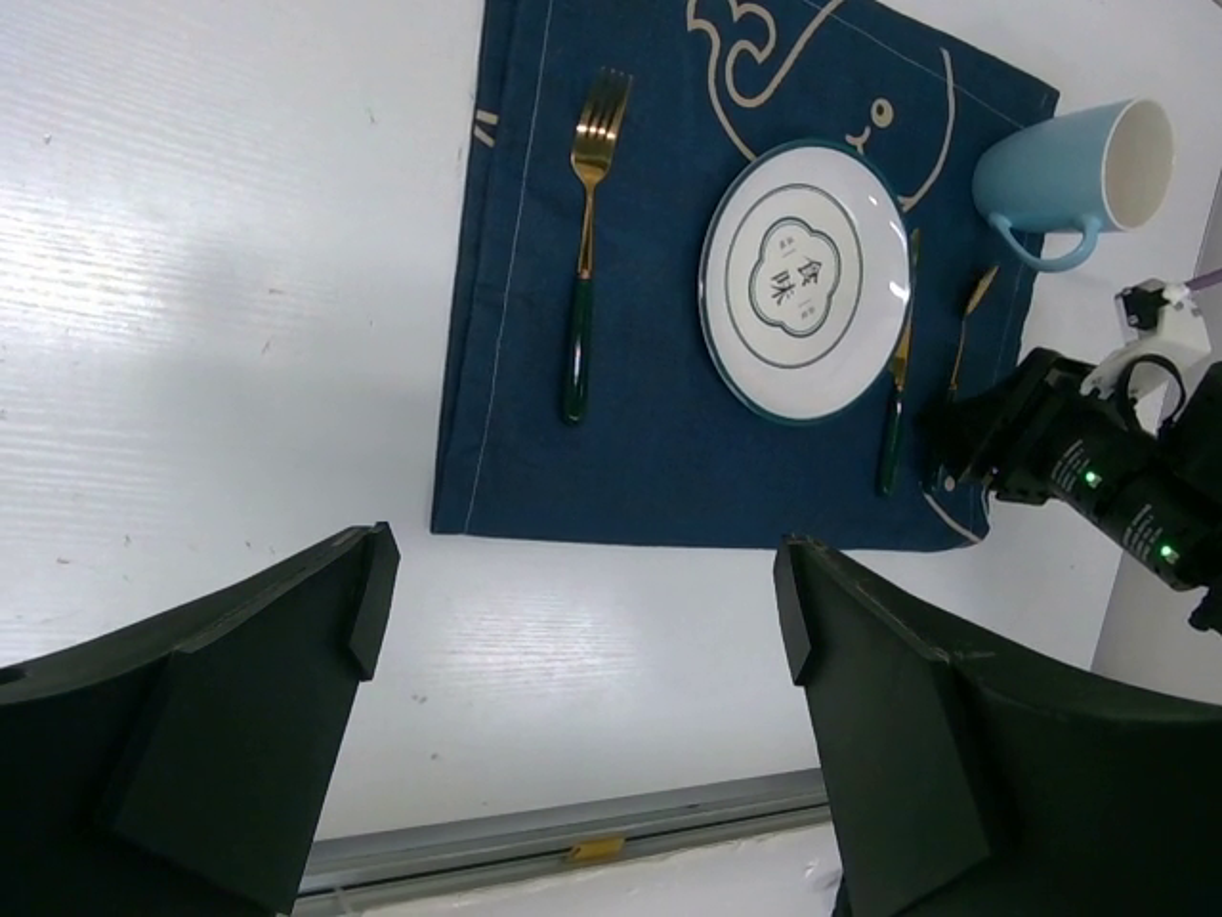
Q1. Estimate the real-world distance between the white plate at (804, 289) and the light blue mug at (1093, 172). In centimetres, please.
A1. 19.1

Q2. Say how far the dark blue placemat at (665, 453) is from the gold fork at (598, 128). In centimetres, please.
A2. 19.2

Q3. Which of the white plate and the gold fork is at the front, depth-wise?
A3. gold fork

